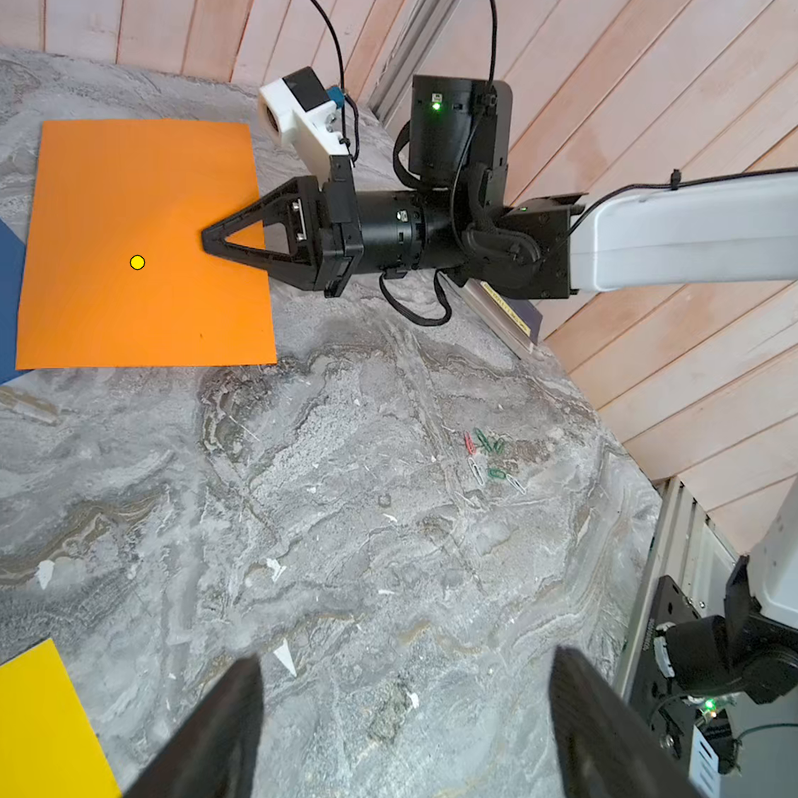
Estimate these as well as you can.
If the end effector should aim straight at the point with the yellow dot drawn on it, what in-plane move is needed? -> 0.183 m to the left / 0.022 m up
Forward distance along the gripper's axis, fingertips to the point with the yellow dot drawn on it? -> 0.266 m
